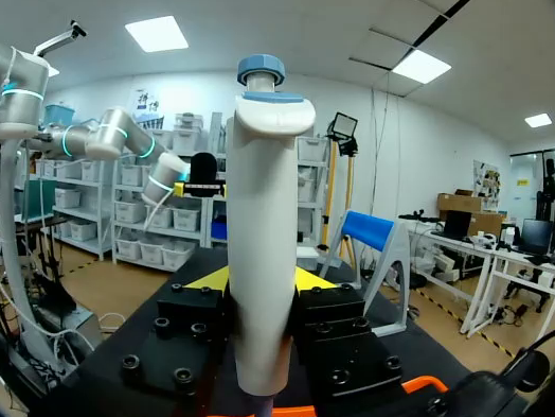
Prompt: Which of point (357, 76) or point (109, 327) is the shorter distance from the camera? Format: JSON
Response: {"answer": "point (109, 327)"}

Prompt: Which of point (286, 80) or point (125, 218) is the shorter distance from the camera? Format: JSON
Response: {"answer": "point (125, 218)"}

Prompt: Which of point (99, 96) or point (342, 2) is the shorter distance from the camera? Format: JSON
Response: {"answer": "point (342, 2)"}

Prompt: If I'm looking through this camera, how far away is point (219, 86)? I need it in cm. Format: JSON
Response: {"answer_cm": 255}

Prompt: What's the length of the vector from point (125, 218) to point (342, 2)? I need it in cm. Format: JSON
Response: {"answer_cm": 303}

